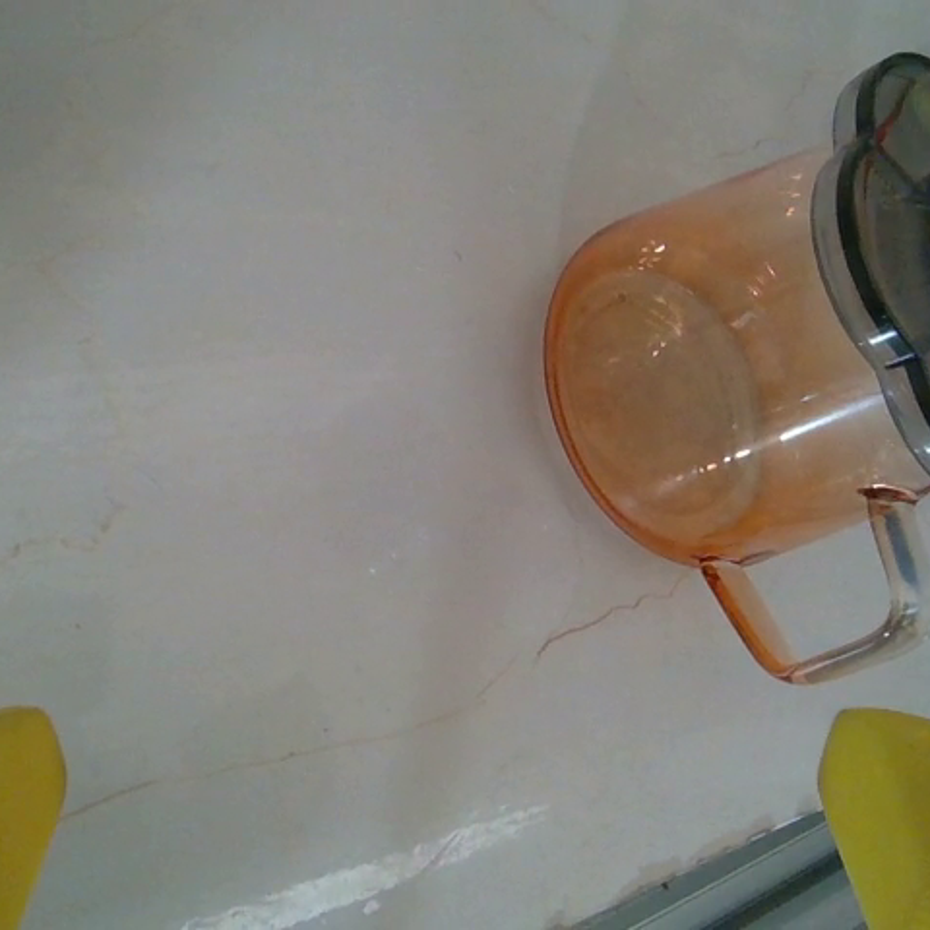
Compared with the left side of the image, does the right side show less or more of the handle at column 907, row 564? More
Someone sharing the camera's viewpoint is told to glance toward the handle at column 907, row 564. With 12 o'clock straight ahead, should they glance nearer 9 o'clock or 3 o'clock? 3 o'clock
